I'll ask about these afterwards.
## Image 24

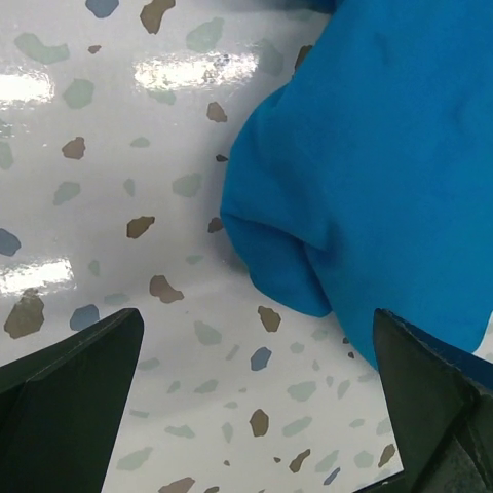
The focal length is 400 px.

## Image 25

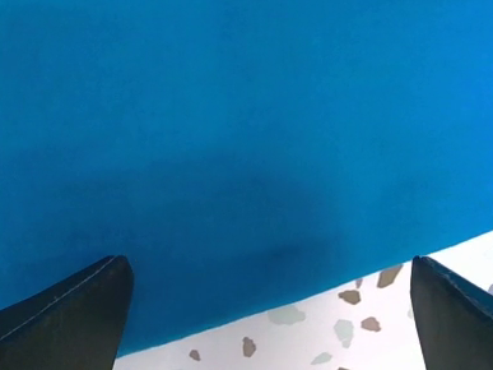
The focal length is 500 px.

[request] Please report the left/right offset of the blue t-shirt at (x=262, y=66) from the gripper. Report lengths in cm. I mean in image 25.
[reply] left by 0.2
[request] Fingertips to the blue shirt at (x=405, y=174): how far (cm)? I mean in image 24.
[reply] 9.2
